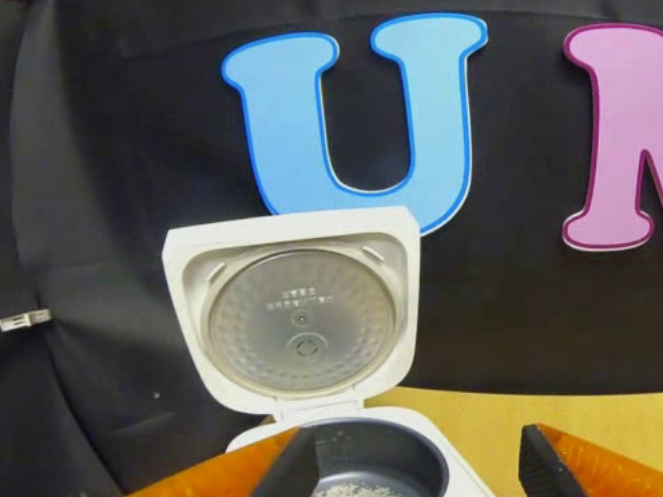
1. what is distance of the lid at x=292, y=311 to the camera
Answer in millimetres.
Looks like 415 mm.
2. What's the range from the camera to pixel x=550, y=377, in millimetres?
579 mm.
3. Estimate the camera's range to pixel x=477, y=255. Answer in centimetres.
It's 51.6 cm away.
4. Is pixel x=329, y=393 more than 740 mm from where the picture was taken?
no
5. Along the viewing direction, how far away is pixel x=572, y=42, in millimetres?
It's about 355 mm away.
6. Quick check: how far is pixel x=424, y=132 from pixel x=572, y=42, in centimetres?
roughly 20.9 cm
